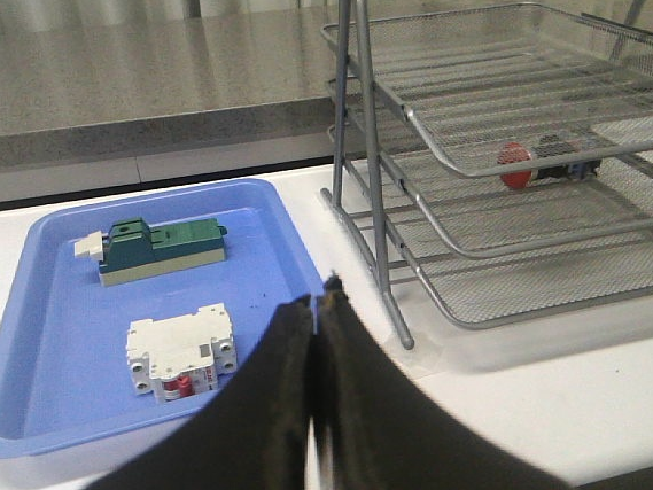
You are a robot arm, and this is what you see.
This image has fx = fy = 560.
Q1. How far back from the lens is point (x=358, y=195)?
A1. Around 64.9 centimetres.

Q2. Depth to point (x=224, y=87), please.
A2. Close to 72.4 centimetres.

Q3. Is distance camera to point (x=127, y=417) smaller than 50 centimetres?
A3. Yes.

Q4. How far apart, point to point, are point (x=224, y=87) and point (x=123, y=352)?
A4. That's roughly 39.6 centimetres.

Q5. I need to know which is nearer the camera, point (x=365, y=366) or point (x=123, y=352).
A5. Point (x=365, y=366) is in front.

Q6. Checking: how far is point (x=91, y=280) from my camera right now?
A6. It's 53.8 centimetres away.

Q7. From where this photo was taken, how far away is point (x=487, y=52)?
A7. 59.6 centimetres or so.

